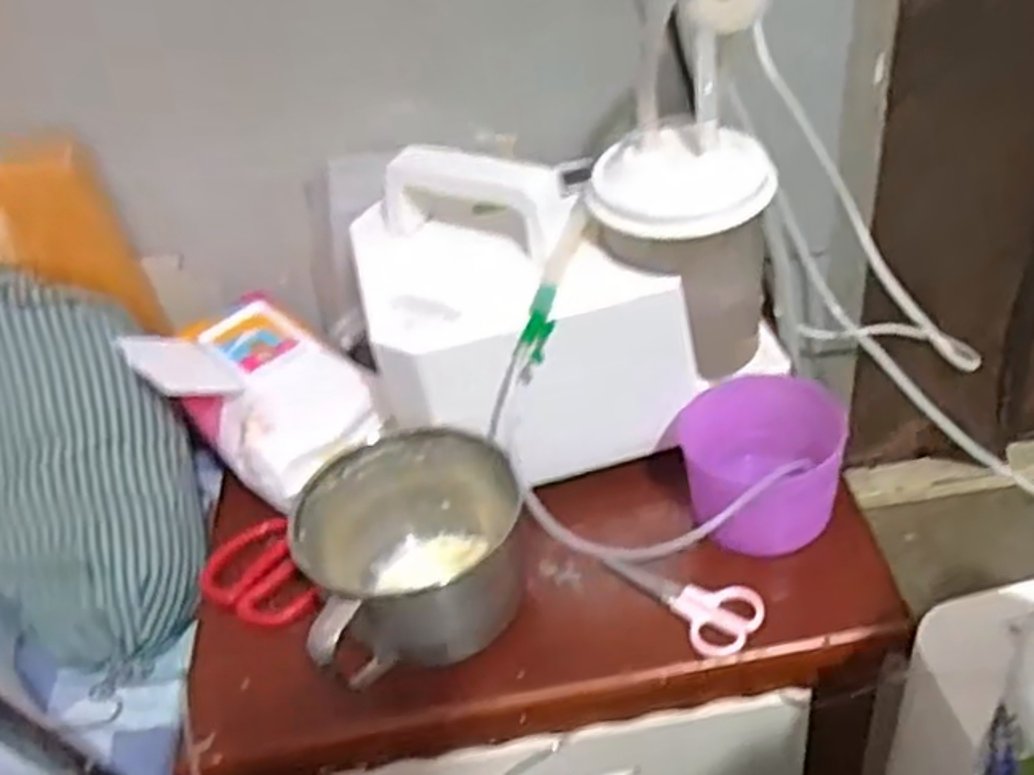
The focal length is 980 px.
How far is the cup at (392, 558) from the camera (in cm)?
62.5
